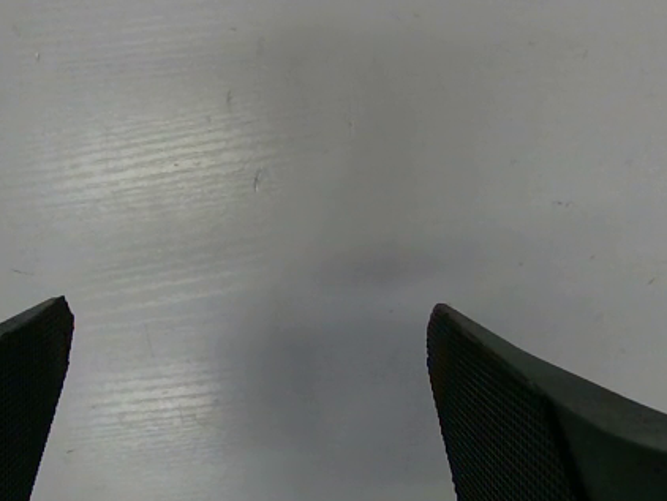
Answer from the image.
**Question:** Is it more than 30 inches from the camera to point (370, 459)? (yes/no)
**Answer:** No.

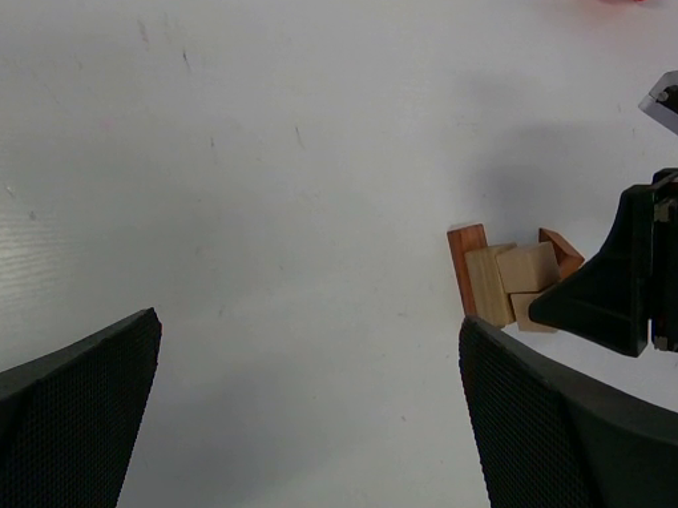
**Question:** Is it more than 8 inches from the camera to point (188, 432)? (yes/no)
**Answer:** Yes.

